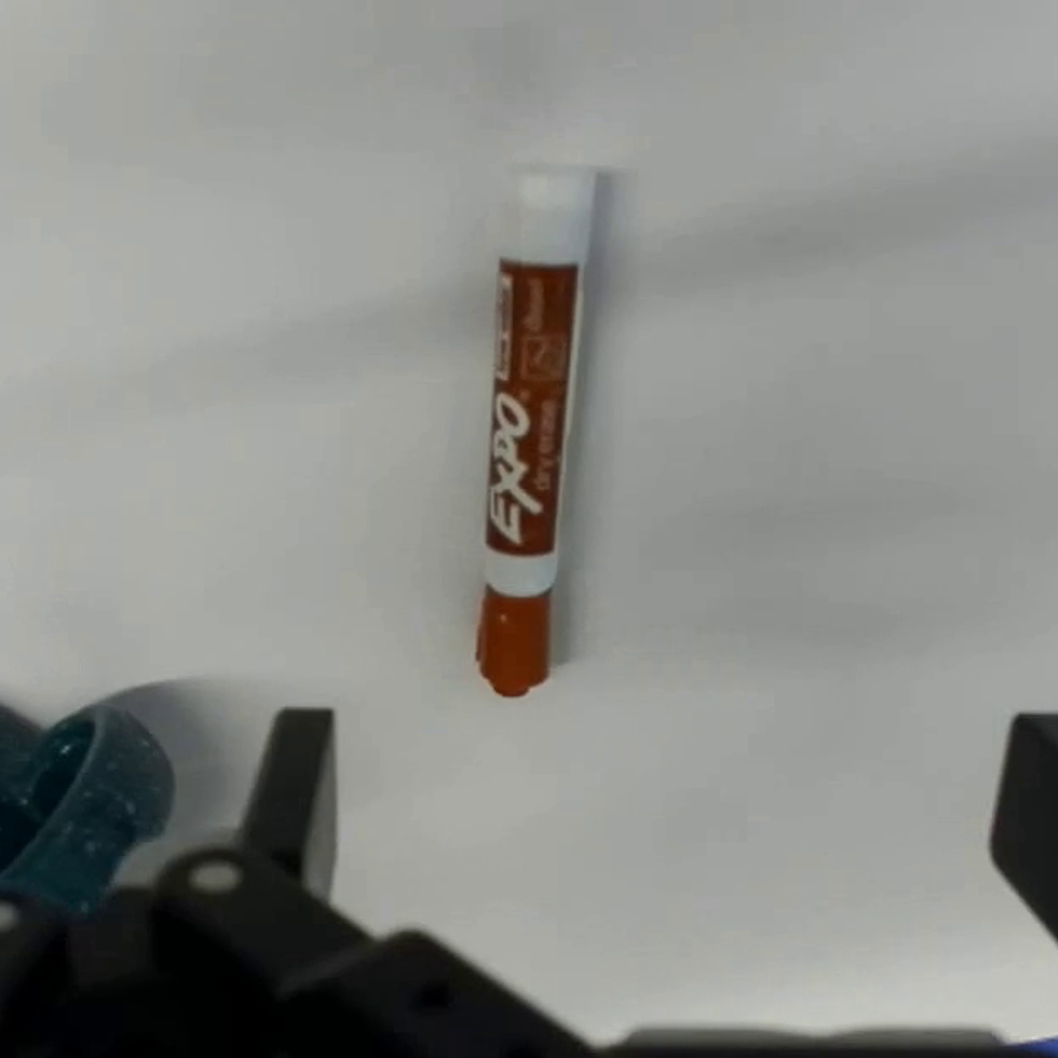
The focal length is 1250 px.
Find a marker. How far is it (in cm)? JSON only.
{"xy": [552, 189], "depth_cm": 26.2}
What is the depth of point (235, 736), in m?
0.32
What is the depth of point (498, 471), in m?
0.28
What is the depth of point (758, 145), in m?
0.26
